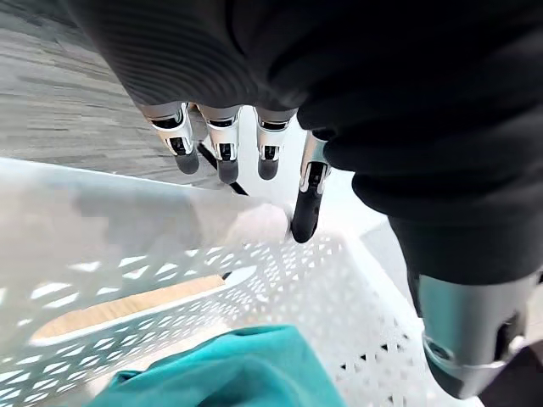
- I need to know if the spot at pixel (450,296) is closer than 5.4 centimeters to the camera.
- No.
- How far is the spot at pixel (82,318) from me, looking through this camera?
- About 14 centimeters.
- hey which is further back, the spot at pixel (57,280) or the spot at pixel (321,283)
- The spot at pixel (321,283).
- Does the spot at pixel (303,236) or the spot at pixel (29,354) sit farther from the camera?
- The spot at pixel (303,236).
- Need depth of the spot at pixel (388,335) from the camera.
- About 22 centimeters.
